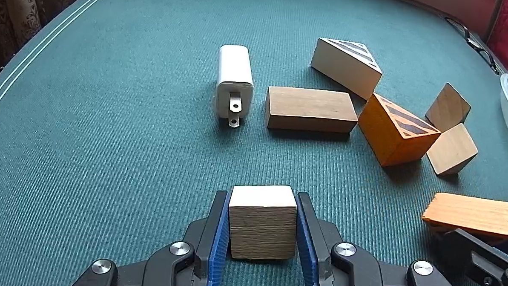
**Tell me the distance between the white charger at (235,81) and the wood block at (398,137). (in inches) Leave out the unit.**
4.1

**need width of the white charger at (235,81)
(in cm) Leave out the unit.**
2.2

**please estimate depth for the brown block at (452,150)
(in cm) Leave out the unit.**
16.1

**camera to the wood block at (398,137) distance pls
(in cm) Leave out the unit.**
14.4

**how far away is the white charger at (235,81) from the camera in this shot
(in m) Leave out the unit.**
0.151

